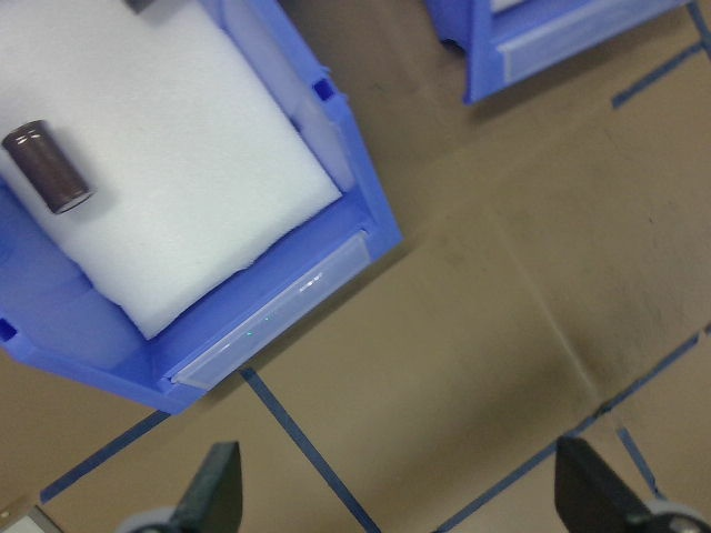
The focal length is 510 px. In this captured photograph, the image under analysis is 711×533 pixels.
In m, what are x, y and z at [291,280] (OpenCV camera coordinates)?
(-0.045, 0.010, 0.340)

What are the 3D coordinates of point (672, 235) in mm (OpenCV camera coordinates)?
(281, -27, 461)

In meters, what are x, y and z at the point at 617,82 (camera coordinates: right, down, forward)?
(0.215, -0.153, 0.428)

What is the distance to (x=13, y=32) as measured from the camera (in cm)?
32.2

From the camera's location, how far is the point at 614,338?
0.465 metres

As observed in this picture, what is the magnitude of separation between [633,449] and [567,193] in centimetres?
25.6

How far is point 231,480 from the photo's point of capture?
13.5 cm

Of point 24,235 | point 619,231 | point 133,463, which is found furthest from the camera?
point 619,231

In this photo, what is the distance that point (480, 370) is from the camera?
44.5 cm

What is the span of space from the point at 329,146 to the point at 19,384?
29.1 cm

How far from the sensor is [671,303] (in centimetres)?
47.1

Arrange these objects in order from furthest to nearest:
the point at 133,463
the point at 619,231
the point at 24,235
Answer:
the point at 619,231 → the point at 133,463 → the point at 24,235

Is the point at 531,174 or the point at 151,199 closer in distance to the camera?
the point at 151,199

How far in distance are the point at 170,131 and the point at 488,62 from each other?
21.8 cm

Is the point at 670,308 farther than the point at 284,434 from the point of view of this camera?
Yes

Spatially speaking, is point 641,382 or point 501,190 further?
point 641,382

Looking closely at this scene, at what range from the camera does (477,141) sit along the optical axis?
0.414m

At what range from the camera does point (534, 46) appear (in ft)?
1.137

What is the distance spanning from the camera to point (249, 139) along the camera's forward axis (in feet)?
1.169

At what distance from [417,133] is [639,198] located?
20.9 cm

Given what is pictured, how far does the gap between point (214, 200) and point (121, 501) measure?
25.1 centimetres

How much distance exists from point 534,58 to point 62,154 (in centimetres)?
31.6

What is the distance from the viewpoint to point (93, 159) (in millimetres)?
342
